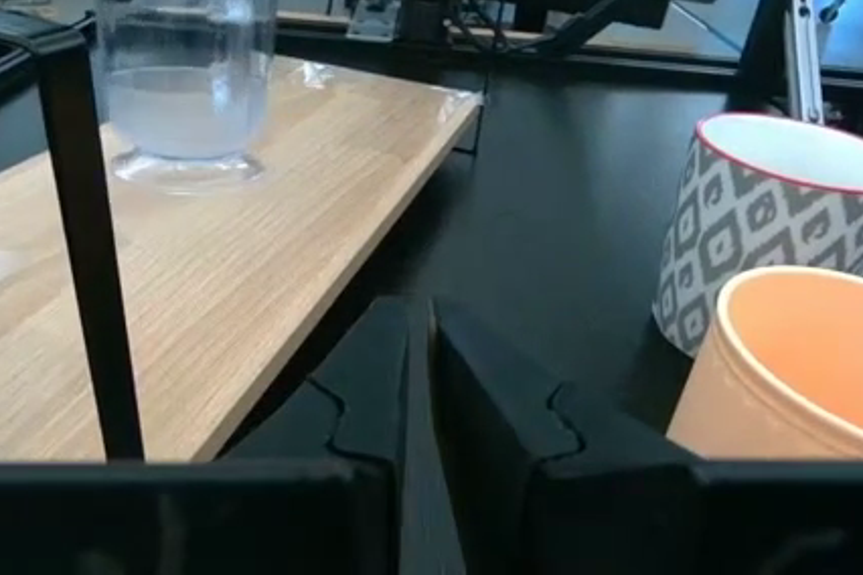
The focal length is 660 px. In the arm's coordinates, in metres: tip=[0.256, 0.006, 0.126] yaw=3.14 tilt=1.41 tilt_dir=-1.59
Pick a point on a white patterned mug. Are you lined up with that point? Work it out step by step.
White patterned mug: pixel (801, 197)
Going straight down, the gripper lands: below the picture
Offset right in the picture ≈ 0.164 m
Offset up in the picture ≈ 0.137 m
Picture right, in the arm's axes = (cos(yaw), sin(yaw)) = (cos(3.14), sin(3.14)) = (-1.000, 0.002)
Picture up, in the arm's axes = (-sin(yaw), cos(yaw)) = (-0.002, -1.000)
Move = offset right * picture right + offset up * picture up = 0.164 * (-1.000, 0.002) + 0.137 * (-0.002, -1.000) = (-0.164, -0.137) m
Target = tip + move = (0.256, 0.006) + (-0.164, -0.137) = (0.092, -0.131) m
Distance to move = sqrt((-0.164)^2 + (-0.137)^2) = 0.214 m
Lined up (within 0.02 m)? 0.214 >= 0.02, so no
